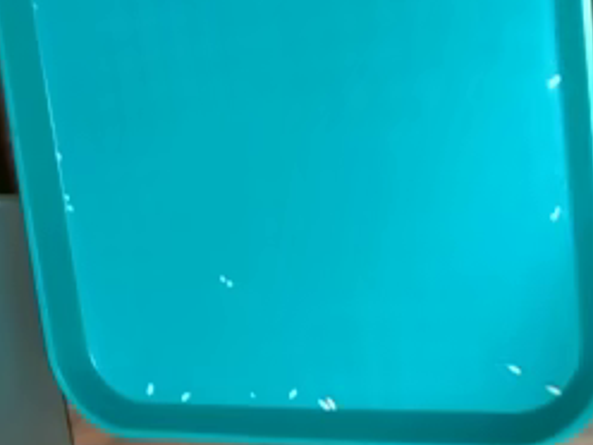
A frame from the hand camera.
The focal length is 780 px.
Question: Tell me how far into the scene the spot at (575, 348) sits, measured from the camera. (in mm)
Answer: approx. 314 millimeters

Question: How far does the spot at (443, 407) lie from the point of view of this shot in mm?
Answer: approx. 346 millimeters

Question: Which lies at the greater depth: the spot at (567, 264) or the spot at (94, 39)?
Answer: the spot at (94, 39)

